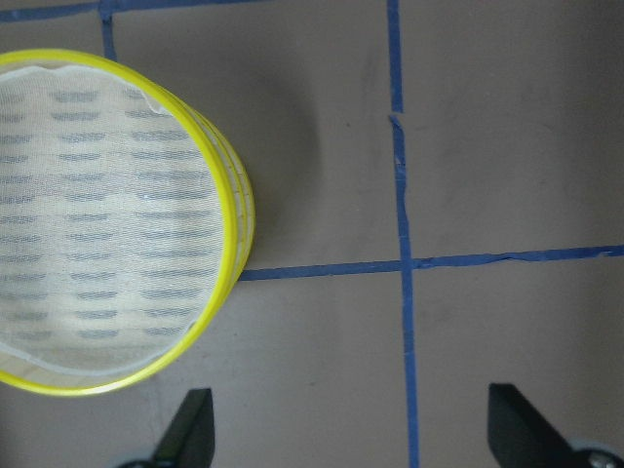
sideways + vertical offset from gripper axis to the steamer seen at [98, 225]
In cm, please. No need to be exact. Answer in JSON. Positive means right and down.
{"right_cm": -17, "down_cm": -5}
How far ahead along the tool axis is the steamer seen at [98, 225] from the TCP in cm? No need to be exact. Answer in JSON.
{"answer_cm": 17}
